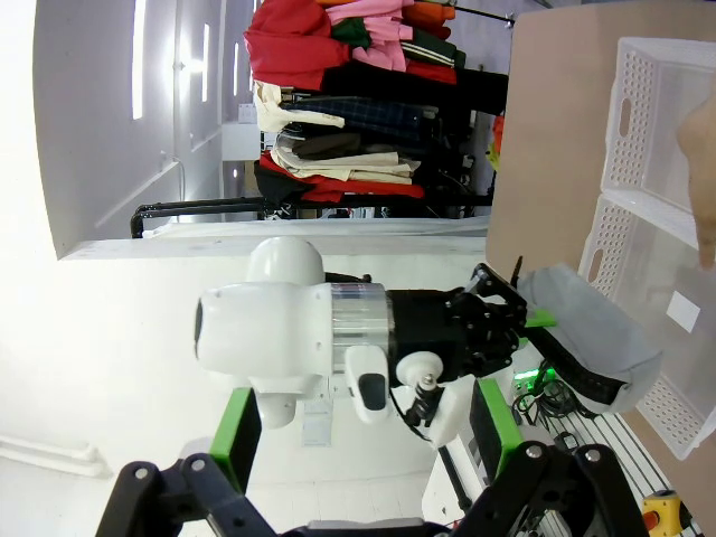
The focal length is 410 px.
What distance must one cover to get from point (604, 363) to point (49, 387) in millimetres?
2865

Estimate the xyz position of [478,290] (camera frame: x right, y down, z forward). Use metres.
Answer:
(0.108, 0.014, 0.363)

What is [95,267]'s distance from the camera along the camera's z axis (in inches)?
67.92

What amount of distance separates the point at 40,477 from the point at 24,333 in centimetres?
139.2

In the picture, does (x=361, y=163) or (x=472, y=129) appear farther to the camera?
(x=472, y=129)

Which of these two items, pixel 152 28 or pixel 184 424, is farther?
pixel 152 28

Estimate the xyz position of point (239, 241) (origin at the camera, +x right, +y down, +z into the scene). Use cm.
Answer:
(-61.1, -17.4, 199.3)

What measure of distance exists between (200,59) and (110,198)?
9.847 ft

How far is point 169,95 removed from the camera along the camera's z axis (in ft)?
11.194

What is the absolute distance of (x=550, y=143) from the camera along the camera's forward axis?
67.4 centimetres

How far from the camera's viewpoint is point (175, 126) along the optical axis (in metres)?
3.696

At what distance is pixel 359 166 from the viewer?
1.860 metres

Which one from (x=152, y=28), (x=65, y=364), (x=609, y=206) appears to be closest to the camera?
(x=609, y=206)

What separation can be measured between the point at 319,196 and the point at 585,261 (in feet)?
5.390

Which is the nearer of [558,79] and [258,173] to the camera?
[558,79]

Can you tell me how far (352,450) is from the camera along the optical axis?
258.6cm

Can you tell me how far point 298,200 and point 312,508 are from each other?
2.113 meters

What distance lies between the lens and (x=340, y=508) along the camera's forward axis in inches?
101.51

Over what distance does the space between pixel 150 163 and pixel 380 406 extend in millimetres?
3497

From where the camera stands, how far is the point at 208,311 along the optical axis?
0.331 m

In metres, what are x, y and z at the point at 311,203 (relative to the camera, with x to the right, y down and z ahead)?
(-0.252, -0.370, 2.049)

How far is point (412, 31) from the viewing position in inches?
57.55

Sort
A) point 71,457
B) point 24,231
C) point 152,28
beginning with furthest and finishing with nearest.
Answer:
point 152,28 > point 71,457 > point 24,231
